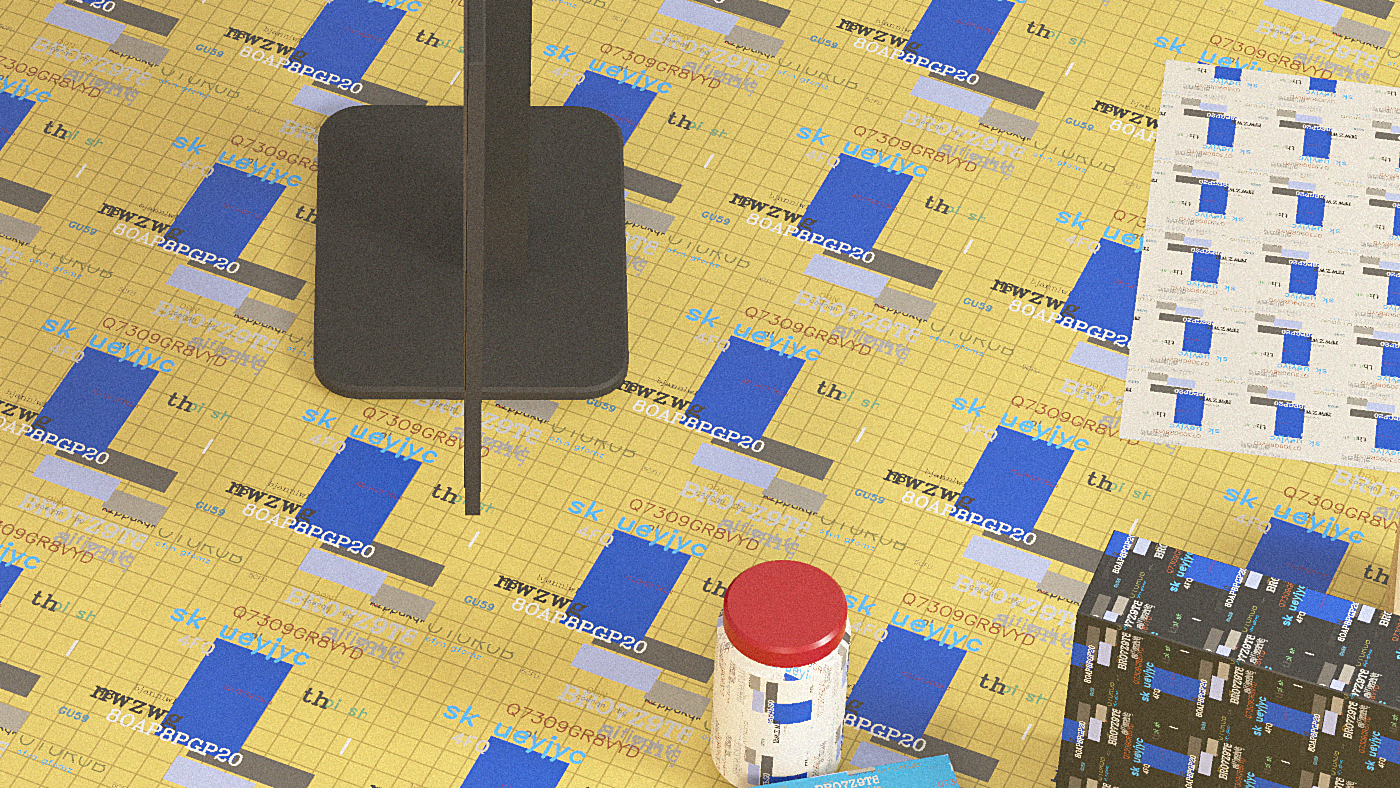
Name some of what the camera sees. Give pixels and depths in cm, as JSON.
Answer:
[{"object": "jar", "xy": [780, 675], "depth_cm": 301.9}]

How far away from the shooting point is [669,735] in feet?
10.23

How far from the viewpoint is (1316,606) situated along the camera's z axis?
2973 mm

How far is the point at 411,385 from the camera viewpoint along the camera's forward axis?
3.27m

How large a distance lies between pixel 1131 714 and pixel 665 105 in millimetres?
585

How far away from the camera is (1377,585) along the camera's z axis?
3.21 m

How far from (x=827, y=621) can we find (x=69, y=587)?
0.42 m

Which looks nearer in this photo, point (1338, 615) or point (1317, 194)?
point (1338, 615)

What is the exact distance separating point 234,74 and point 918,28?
39.1 centimetres

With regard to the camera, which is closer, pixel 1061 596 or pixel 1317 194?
pixel 1061 596

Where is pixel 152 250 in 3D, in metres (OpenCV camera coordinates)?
(-0.300, -0.079, 3.343)

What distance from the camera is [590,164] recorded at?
3.39 metres

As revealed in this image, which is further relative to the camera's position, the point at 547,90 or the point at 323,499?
the point at 547,90

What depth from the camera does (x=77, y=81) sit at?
135.11 inches

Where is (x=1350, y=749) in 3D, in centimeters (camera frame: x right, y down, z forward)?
(31.6, 17.3, 296.3)

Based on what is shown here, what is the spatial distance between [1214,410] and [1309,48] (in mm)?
294

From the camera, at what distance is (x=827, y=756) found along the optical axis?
3.08 meters

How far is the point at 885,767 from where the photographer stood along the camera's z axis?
3071mm
